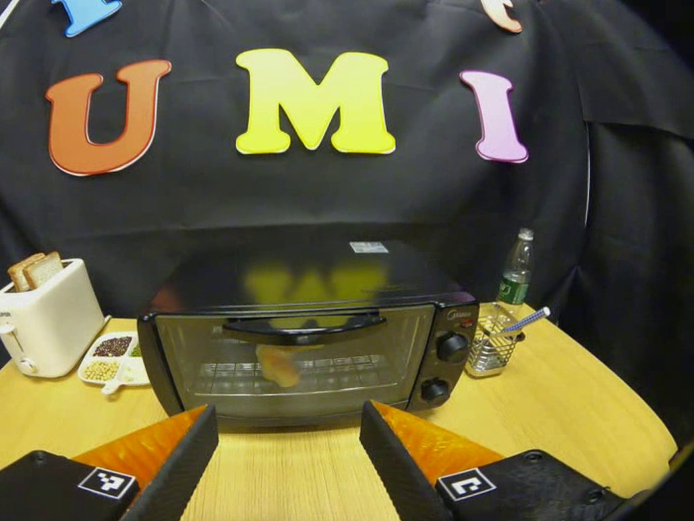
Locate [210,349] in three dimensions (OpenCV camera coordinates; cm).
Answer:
(-11.8, 8.9, 24.8)

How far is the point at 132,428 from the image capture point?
26.3cm

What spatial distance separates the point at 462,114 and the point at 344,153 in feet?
1.044

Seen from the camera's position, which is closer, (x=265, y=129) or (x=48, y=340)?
(x=48, y=340)

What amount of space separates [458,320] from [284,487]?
25.1cm

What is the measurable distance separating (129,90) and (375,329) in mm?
675

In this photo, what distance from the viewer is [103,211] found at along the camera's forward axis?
49.6cm

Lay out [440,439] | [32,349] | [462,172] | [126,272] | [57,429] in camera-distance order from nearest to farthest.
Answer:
[440,439]
[57,429]
[32,349]
[126,272]
[462,172]

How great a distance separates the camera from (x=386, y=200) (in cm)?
65.0

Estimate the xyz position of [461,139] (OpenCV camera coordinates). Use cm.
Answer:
(27.4, -31.6, 65.4)

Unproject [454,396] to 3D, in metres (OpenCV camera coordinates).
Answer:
(0.152, 0.201, 0.373)

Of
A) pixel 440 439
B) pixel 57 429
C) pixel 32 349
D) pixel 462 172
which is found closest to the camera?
pixel 440 439

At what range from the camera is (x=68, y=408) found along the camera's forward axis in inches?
10.00

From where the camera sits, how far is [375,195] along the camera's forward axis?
25.25 inches

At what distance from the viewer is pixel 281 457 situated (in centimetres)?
26.8

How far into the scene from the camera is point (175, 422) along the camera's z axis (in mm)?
106

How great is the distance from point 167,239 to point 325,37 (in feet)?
1.972

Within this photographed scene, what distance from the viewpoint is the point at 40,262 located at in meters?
0.314

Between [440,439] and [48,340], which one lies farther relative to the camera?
[48,340]

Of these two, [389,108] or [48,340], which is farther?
[389,108]

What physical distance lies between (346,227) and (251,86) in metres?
0.383

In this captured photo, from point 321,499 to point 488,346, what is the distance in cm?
30.1

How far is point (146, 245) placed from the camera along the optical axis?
1.785 ft
